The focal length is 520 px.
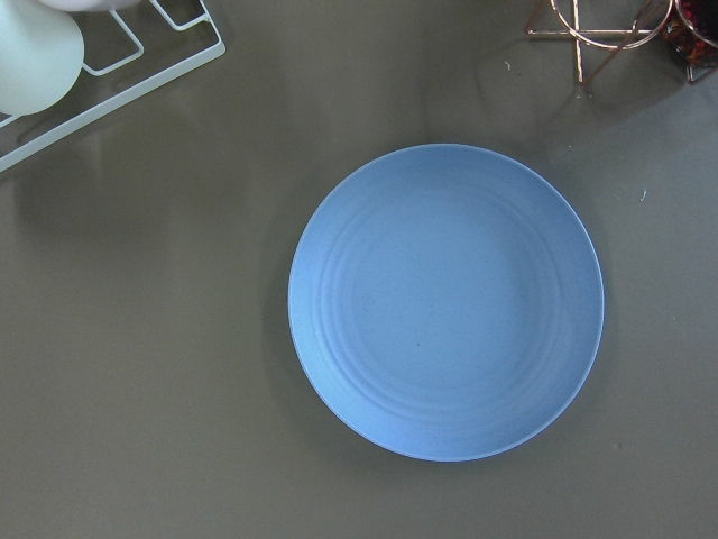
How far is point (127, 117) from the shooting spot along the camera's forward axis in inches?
16.19

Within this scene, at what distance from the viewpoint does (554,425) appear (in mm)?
389

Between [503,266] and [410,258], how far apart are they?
0.07m

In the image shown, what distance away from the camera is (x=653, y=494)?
383mm

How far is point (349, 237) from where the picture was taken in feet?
1.30

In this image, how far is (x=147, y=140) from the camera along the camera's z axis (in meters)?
0.41

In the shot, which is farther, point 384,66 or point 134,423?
point 384,66

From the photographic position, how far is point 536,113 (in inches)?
16.19

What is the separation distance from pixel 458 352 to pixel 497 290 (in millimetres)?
56

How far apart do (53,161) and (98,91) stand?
65 millimetres

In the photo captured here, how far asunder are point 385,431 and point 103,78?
350mm

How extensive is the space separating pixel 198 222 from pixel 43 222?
0.395ft

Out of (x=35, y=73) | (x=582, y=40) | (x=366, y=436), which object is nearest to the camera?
(x=35, y=73)

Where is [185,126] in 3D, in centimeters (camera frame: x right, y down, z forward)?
(-13.7, -11.5, 41.0)

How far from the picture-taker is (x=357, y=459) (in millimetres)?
387

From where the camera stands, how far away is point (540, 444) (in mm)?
388

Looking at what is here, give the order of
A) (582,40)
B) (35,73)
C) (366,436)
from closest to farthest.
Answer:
(35,73)
(366,436)
(582,40)

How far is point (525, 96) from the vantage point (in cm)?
41.3

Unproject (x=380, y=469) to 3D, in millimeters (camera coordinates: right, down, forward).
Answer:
(16, 146, 386)

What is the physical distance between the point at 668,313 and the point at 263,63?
14.53 inches

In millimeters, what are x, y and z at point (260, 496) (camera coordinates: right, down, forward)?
(-73, 165, 384)

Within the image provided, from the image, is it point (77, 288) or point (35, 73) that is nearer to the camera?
point (35, 73)

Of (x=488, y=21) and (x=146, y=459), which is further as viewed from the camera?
(x=488, y=21)
